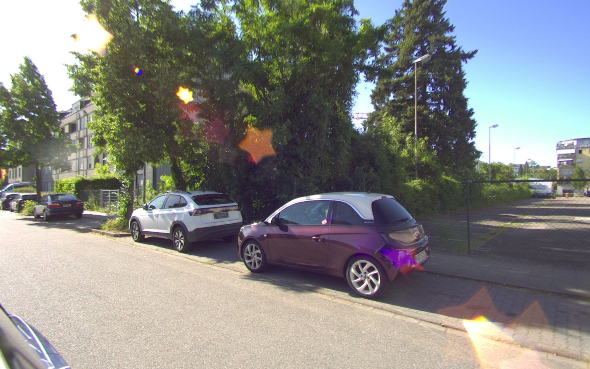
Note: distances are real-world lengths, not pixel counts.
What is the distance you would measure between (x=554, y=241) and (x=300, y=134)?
30.3 feet

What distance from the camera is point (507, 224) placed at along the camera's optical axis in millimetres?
16685

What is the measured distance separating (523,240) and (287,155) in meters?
8.39

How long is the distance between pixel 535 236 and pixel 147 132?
14.5 metres

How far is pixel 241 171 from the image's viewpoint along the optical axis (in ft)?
39.1

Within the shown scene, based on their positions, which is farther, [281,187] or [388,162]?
[388,162]

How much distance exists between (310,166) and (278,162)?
1262 millimetres

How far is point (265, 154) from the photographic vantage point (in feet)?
39.5

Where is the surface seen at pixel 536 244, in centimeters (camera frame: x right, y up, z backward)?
(751, -181, -998)

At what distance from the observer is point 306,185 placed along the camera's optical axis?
1052 centimetres

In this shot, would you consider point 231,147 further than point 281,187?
Yes

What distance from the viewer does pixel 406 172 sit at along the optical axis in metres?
16.0

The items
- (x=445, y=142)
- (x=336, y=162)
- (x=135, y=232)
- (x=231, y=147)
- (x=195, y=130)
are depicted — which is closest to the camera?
(x=135, y=232)

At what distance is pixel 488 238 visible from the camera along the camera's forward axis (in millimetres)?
11076

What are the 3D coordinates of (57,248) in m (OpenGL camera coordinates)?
(-6.61, -1.73, -8.60)

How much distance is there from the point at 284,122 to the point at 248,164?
2051 millimetres

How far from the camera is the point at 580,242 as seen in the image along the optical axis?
33.6 ft

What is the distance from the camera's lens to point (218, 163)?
513 inches

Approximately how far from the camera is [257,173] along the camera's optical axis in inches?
463

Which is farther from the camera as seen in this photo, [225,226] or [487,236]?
[487,236]

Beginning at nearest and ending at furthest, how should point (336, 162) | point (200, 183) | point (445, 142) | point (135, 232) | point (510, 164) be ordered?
point (135, 232), point (336, 162), point (200, 183), point (445, 142), point (510, 164)

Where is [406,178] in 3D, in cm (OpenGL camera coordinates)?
(548, 31, -1571)

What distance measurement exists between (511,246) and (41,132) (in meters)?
24.9
